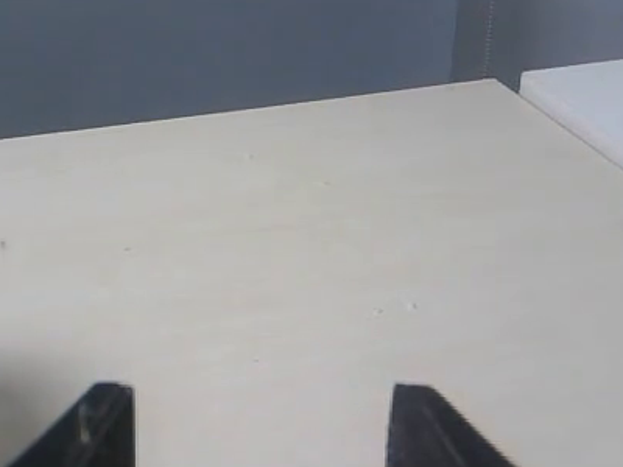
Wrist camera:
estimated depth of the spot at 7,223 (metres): 0.530
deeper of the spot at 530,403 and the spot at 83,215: spot at 83,215
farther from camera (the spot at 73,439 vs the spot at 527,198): spot at 527,198
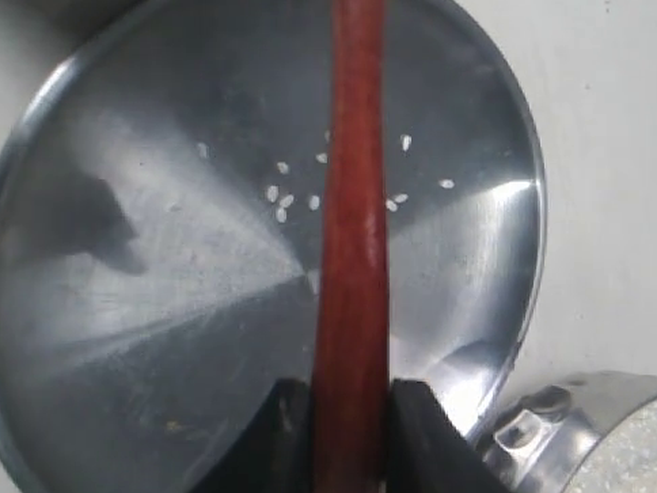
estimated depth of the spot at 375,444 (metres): 0.107
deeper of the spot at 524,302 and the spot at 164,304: spot at 524,302
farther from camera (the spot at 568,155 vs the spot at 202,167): spot at 568,155
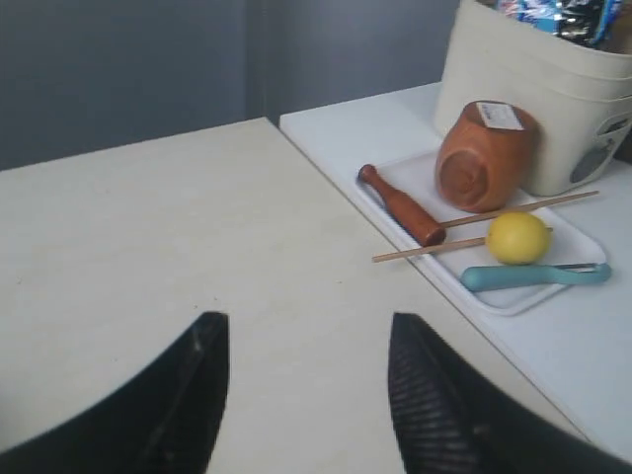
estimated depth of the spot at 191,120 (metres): 1.011
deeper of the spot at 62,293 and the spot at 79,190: spot at 79,190
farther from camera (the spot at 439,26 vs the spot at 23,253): spot at 439,26
